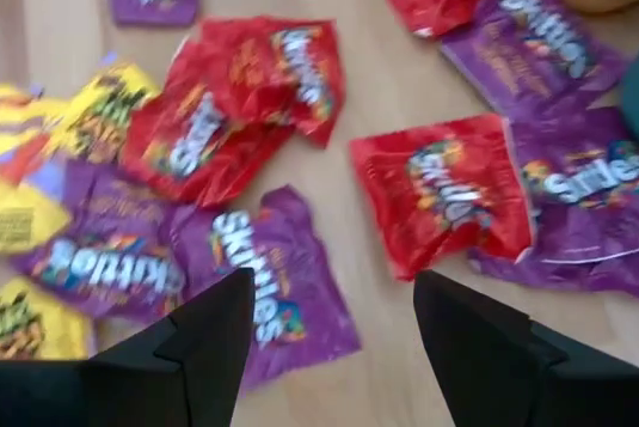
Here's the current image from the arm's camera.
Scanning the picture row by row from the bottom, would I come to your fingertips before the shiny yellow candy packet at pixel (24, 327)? No
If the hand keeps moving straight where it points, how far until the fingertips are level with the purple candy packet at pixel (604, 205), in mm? 59 mm
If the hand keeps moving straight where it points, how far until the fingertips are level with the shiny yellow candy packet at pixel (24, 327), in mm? 29 mm
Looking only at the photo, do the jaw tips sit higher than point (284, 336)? Yes
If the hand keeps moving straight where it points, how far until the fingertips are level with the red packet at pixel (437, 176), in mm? 69 mm
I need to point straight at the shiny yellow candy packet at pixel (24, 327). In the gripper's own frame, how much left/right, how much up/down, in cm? 11.8 cm left, 3.8 cm down
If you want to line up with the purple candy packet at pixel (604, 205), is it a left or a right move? Right
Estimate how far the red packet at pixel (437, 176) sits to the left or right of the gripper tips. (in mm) 48 mm right
